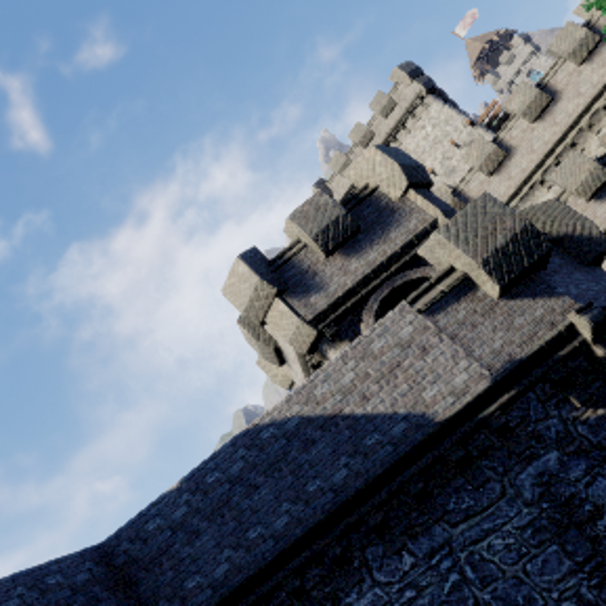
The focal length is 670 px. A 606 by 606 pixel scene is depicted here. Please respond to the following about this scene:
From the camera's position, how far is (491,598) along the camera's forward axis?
12.1m

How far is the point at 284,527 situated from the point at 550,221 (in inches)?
387

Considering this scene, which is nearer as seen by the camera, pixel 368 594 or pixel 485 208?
pixel 368 594

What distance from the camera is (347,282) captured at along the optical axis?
20532 mm

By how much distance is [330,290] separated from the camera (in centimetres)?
2048

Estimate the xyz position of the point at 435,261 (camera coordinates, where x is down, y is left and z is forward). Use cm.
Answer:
(-79, -276, 1588)

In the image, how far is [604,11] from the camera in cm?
1201

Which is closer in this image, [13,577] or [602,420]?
[13,577]

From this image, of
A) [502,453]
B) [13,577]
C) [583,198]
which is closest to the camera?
[13,577]

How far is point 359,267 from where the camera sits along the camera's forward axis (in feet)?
68.0

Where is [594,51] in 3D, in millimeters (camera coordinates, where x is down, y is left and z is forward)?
(-11437, -13271, 37535)

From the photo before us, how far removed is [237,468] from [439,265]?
6.32 meters

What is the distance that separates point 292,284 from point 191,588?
1053 centimetres

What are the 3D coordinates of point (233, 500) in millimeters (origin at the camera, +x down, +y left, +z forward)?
(4017, 1401, 13226)

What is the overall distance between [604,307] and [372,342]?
4.57 m

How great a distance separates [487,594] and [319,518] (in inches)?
126

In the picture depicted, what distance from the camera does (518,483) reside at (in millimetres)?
13165

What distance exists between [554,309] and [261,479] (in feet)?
21.8

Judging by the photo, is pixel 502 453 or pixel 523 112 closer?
pixel 502 453

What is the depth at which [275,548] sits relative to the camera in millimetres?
12594

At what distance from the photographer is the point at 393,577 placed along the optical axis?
12505 mm

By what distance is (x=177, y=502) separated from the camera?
1337cm

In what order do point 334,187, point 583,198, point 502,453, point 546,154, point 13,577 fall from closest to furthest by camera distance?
point 13,577 → point 502,453 → point 583,198 → point 546,154 → point 334,187
